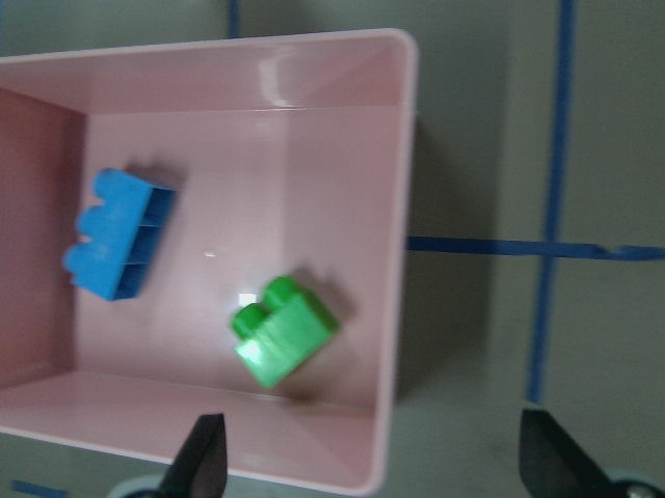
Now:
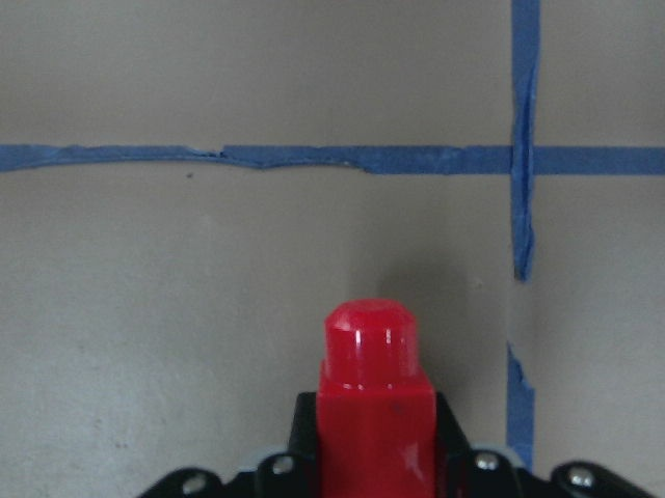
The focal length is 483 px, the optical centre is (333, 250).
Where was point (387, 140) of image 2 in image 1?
out of view
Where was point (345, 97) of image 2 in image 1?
out of view
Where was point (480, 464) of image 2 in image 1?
on the gripper
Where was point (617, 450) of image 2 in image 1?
out of view
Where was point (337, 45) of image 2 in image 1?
out of view
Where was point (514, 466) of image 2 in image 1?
on the gripper
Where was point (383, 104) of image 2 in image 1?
out of view
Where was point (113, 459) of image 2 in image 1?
out of view
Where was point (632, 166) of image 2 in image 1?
out of view
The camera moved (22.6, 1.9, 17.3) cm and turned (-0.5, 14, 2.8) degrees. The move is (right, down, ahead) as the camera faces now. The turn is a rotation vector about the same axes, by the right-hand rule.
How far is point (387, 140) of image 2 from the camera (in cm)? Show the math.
Same point in image 1: out of view, so can't triangulate
Depth ≈ 16.8 cm
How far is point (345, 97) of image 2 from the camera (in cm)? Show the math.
Same point in image 1: out of view, so can't triangulate
Depth ≈ 16.7 cm
